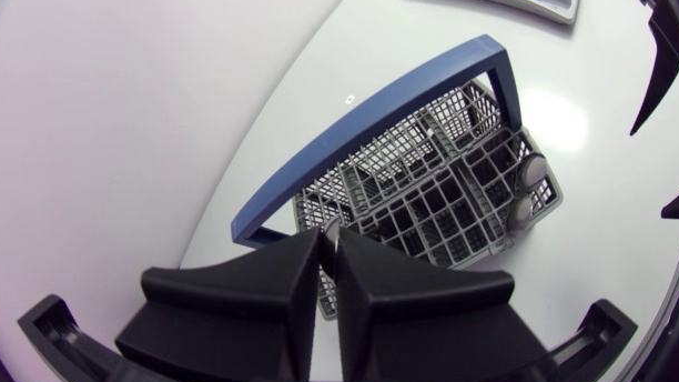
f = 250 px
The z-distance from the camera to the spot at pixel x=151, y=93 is 41.6cm.
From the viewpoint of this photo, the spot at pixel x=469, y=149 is 17.0cm away.
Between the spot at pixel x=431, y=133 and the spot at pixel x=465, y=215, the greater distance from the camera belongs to the spot at pixel x=431, y=133.
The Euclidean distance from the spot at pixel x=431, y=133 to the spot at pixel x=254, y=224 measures 15.2cm.
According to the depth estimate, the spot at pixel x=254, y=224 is 15.0cm from the camera.
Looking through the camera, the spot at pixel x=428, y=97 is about 10.0cm away.
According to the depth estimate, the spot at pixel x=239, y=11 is 43.9cm from the camera.
